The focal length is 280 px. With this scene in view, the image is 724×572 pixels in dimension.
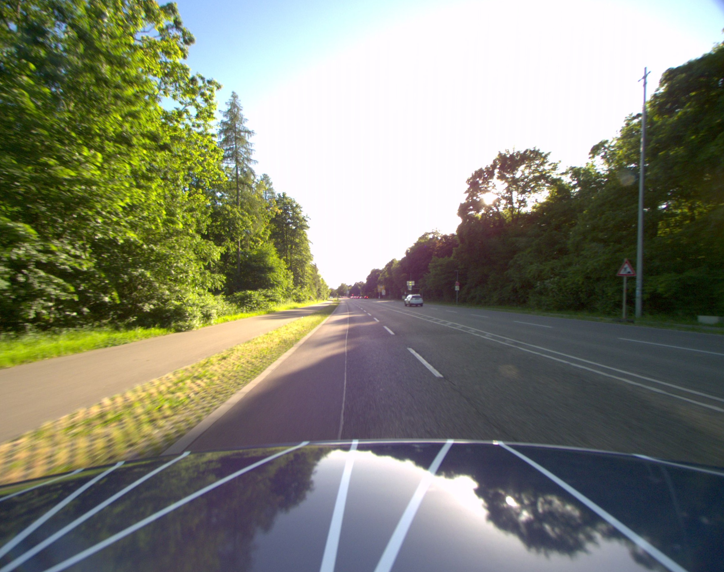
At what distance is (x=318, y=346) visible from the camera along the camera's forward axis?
943cm

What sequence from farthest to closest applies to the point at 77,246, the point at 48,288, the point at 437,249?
the point at 437,249 → the point at 77,246 → the point at 48,288

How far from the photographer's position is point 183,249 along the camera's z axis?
50.7 feet

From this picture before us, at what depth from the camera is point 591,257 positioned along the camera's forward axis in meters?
19.8

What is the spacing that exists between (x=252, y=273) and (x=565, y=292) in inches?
1207

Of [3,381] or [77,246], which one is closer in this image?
[3,381]

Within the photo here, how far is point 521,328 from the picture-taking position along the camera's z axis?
1305 centimetres

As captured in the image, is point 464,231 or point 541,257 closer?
point 541,257

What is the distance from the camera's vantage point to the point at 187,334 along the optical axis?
12191mm

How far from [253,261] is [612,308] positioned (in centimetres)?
3073

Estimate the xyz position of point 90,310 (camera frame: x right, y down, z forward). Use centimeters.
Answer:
(-1239, 111, 1245)

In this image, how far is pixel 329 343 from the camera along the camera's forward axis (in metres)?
9.95

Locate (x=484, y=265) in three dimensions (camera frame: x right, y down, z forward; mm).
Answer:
(19350, -3177, 45257)

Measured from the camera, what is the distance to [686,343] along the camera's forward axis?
8.65 metres

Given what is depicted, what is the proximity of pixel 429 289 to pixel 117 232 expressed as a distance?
5968cm

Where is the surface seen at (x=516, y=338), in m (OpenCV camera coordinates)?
(5.63, 1.92, 10.28)

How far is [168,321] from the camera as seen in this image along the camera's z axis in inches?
489

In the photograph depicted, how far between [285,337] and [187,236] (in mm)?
6734

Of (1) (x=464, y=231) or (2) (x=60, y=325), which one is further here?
(1) (x=464, y=231)

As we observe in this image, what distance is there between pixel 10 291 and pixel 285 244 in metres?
42.1

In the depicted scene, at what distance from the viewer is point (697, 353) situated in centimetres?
729

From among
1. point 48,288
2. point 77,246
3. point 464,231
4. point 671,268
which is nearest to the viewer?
point 48,288

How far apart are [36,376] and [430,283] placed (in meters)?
55.1
